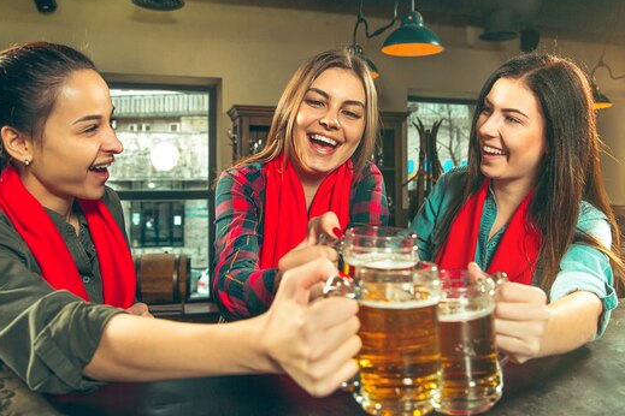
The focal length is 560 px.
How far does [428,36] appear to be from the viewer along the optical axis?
3467mm

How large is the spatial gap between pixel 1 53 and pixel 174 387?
3.22ft

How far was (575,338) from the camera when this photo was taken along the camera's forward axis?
1178 millimetres

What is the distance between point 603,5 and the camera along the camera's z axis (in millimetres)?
5426

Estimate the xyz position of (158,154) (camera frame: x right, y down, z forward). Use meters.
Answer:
(-1.55, -0.54, 5.59)

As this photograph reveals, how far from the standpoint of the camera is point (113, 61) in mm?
4770

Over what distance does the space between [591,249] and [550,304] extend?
1.27ft

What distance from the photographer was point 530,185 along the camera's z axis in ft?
6.04

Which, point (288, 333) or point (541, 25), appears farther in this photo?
point (541, 25)

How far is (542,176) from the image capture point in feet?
5.85

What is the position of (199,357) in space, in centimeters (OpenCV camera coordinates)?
(-17, 22, 82)

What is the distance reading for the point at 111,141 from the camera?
1.42 m

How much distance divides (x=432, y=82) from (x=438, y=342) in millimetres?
5336

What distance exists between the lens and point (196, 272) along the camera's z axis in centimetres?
578

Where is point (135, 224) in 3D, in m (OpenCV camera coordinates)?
(-1.77, 0.16, 5.56)

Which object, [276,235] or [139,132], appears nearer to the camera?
[276,235]

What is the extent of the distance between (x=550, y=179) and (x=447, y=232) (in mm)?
369

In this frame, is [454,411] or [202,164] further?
[202,164]

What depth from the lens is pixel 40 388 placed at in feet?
2.91

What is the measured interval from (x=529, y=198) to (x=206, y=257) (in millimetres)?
4381

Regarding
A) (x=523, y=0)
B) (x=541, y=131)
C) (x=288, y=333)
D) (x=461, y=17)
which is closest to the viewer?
(x=288, y=333)

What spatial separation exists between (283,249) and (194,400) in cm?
106

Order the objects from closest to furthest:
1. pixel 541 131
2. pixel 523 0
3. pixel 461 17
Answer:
pixel 541 131
pixel 523 0
pixel 461 17
